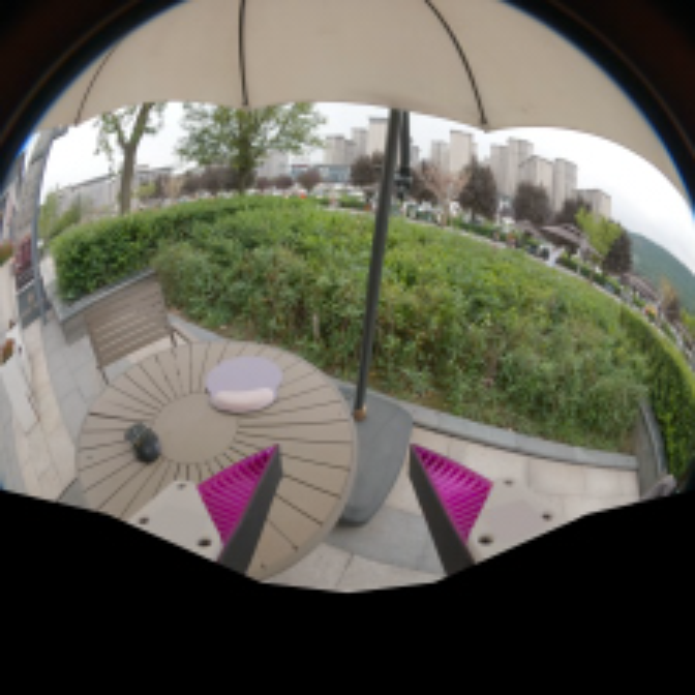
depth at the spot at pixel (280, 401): 0.698 m
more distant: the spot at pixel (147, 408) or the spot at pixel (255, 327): the spot at pixel (255, 327)
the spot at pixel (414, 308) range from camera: 1.767 m
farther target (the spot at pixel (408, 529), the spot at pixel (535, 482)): the spot at pixel (535, 482)
